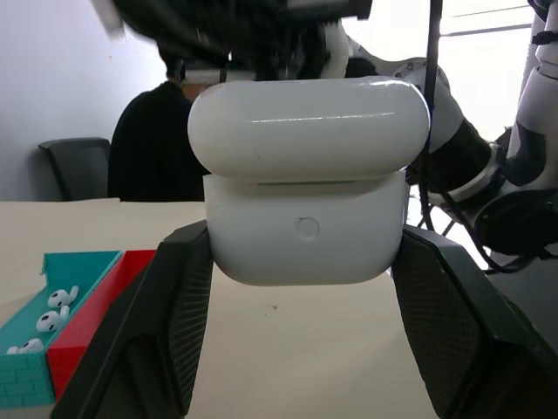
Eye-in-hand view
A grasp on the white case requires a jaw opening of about 4.9 cm.
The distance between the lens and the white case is 8.2 cm.
